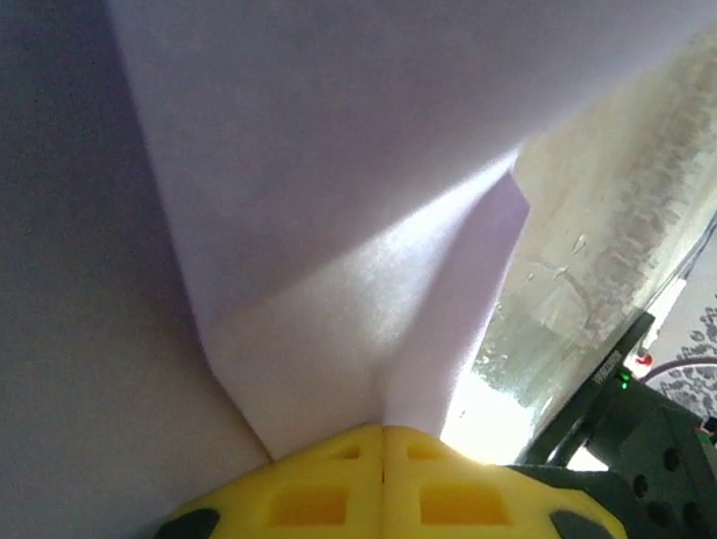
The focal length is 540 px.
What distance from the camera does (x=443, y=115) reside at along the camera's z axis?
0.221 feet

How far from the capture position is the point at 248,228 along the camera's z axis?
0.05m

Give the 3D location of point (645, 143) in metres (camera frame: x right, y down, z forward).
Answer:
(0.085, -0.037, 0.154)

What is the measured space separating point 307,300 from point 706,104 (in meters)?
0.20

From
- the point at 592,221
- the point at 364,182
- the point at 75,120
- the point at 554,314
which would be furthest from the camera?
the point at 554,314

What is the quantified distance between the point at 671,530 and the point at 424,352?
89 millimetres

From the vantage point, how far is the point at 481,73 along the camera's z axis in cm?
6.9

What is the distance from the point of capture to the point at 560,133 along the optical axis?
0.328 feet

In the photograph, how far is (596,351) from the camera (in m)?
0.31

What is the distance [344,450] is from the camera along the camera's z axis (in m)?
0.08

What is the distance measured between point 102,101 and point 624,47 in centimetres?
10.2

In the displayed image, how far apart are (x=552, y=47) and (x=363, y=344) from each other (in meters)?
0.05

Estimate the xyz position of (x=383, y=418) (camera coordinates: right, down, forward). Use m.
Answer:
(0.005, 0.028, 0.103)

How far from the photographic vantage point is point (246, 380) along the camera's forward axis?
0.212 ft

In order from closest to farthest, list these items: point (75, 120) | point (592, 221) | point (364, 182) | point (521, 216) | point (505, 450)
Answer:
point (75, 120) → point (364, 182) → point (521, 216) → point (592, 221) → point (505, 450)

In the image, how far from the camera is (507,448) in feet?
0.77

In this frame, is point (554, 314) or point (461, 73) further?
point (554, 314)

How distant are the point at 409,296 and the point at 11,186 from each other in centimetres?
6.0

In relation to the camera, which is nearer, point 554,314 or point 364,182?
point 364,182

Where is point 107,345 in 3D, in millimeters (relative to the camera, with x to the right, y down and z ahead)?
(-21, 6, 46)

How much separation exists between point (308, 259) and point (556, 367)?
0.632ft

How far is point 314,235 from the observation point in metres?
0.06

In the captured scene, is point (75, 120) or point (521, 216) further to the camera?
point (521, 216)
